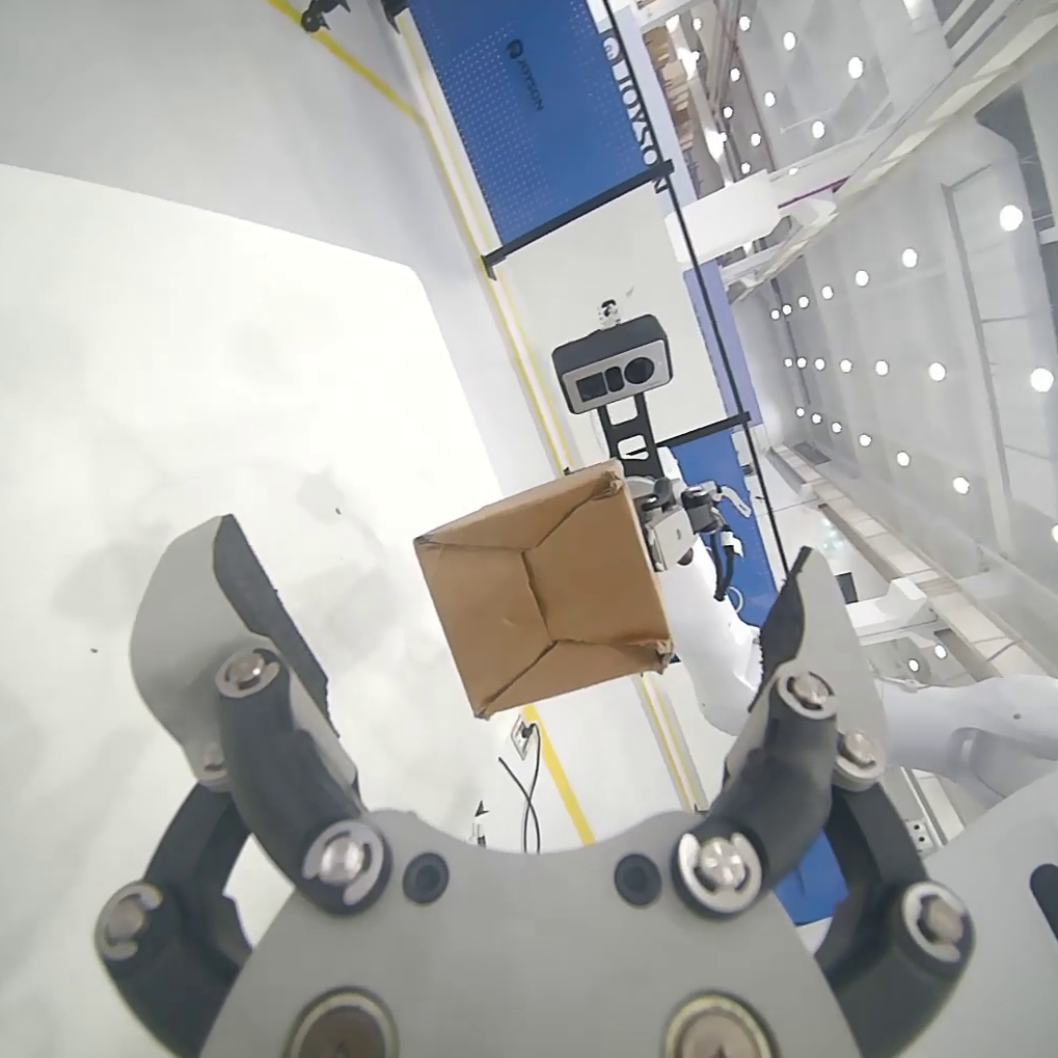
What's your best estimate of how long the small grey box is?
6.5 centimeters or so.

